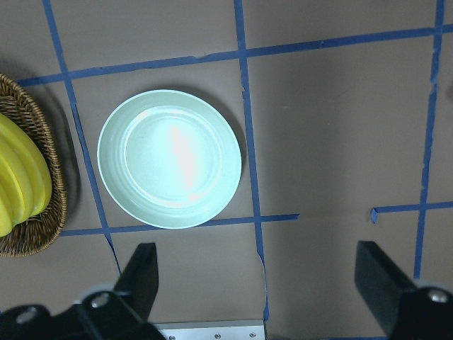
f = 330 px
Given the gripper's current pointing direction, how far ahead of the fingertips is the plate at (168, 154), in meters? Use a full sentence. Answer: The along-axis distance from the fingertips to the plate works out to 0.306m.
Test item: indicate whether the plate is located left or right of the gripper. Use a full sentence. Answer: To bring the tool in line with the plate, nudge it left.
